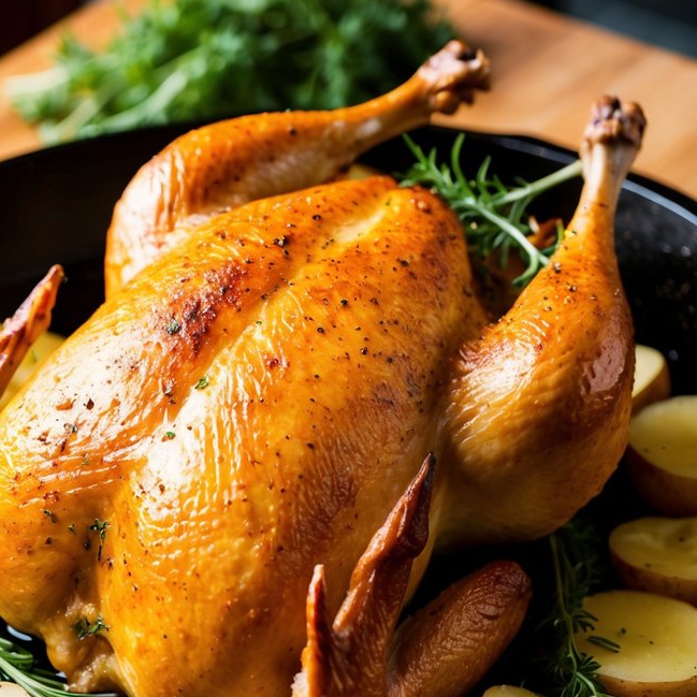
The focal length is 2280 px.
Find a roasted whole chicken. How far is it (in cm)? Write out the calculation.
Position in the image: (291, 427)
Endpoints: (19, 626), (641, 130)
Apparent size = √((641 − 19)² + (626 − 130)²) = 796 px
Actual size ≈ 25.4 cm
Distance from the camera = focal length × actual size ÷ apparent size = 2280 × 25.4 ÷ 796 = 72.8 cm
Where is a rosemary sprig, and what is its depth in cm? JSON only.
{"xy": [47, 685], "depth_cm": 74.9}
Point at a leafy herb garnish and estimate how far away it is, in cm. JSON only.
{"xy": [242, 31], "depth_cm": 107.7}
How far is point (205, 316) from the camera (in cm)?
73.0
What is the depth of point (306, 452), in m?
0.700
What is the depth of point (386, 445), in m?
0.716
